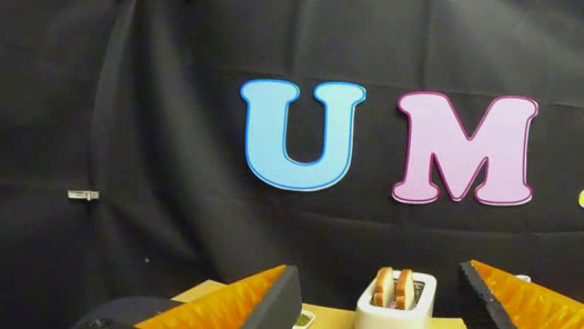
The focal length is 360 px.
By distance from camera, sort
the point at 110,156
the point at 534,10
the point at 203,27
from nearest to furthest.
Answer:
the point at 534,10, the point at 203,27, the point at 110,156

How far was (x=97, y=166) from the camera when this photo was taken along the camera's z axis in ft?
3.44

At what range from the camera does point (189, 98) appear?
1.01 meters

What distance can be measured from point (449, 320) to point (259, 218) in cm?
57.5

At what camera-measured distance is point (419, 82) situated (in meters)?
0.82

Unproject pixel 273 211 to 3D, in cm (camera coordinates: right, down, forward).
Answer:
(-5.2, 14.4, 94.8)

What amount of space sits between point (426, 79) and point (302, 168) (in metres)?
0.41

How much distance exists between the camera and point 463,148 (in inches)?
31.28

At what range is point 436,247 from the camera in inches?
32.85

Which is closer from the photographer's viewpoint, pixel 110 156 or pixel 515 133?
pixel 515 133

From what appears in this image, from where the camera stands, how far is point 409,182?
2.781ft

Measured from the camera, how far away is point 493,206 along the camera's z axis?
0.77m

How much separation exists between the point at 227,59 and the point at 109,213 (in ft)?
2.27

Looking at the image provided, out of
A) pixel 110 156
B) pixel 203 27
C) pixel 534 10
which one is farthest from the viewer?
pixel 110 156

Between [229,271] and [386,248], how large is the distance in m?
0.46

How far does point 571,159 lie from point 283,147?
74.0 centimetres

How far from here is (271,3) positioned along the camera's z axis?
91.9cm

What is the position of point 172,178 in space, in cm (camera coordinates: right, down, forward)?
(-35.8, 5.7, 102.4)

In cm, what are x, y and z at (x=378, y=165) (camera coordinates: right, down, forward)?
(21.3, 0.4, 86.9)

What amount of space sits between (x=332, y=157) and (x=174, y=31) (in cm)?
66.0

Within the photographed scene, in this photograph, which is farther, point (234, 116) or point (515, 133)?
point (234, 116)

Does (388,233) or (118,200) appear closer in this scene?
(388,233)

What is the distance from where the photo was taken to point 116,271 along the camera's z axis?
1.08 meters
